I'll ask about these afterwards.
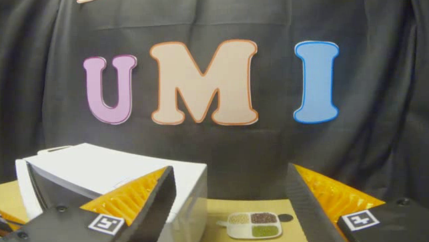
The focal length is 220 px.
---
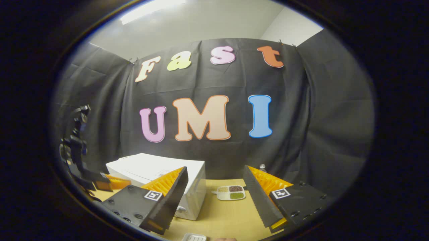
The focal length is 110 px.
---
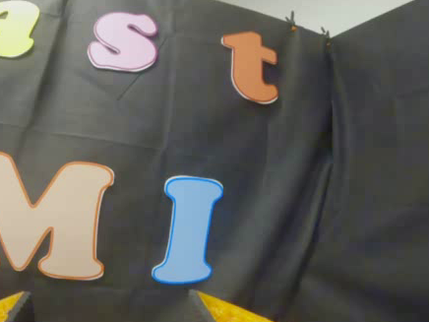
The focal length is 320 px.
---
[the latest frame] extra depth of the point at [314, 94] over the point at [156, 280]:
364 millimetres.
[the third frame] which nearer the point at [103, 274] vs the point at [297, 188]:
The point at [103, 274].
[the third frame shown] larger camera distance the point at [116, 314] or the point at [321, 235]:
The point at [321, 235].
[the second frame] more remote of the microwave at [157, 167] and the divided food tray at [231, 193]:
The divided food tray.
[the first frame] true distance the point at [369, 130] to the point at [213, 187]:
643 millimetres.
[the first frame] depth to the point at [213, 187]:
806 millimetres.
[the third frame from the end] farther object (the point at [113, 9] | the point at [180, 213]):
The point at [113, 9].
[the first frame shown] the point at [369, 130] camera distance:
657 millimetres.
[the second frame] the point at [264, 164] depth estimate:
661 millimetres.
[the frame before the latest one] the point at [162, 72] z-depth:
785 millimetres.
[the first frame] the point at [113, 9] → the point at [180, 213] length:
945 millimetres.
